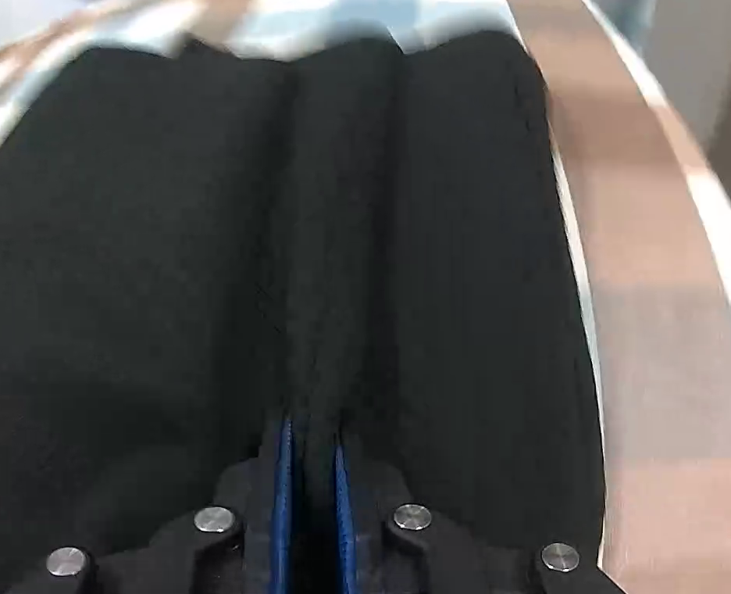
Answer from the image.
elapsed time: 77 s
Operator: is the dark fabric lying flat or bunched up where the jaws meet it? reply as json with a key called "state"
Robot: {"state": "bunched up"}
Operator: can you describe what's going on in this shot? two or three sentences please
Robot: a gripper with dark jaws and blue inner strips is at the bottom of the view, with a piece of black fabric between its fingers. the fabric is raised into a ridge down the middle and lies over a checked cloth in brown, white and light blue. the background at the top corners is blurry.
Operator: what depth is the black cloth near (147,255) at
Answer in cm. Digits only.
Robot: 14.7
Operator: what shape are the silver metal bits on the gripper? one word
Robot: round
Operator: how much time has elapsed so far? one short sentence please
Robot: 77 seconds have elapsed.
